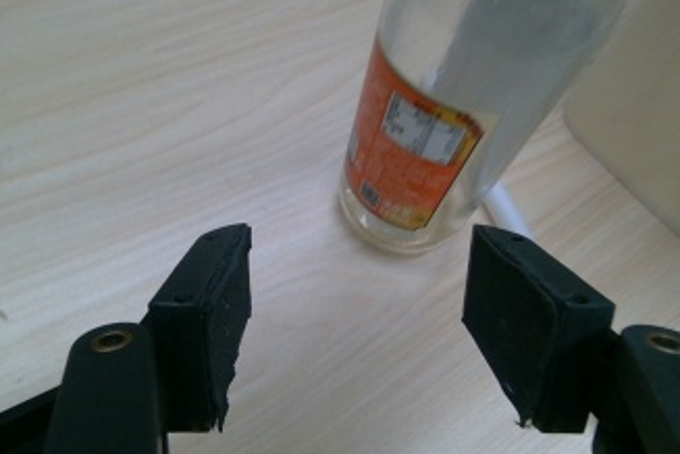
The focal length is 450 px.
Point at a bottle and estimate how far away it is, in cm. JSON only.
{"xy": [483, 48], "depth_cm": 11.6}
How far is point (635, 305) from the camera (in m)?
0.215
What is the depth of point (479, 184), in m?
0.165
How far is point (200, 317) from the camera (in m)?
0.072
